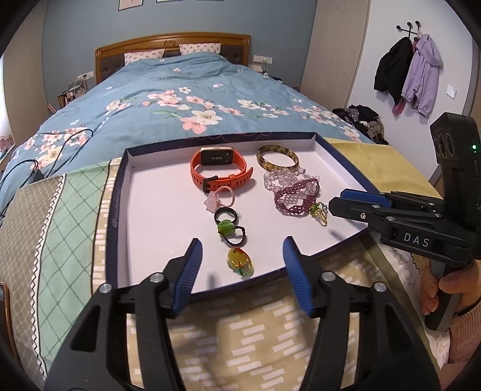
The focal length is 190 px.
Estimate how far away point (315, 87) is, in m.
2.007
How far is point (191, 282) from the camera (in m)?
0.089
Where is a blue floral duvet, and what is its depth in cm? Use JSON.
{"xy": [196, 94], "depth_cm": 72.2}
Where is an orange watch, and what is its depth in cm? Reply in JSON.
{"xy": [207, 155], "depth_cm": 22.4}
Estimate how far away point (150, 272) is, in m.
0.130
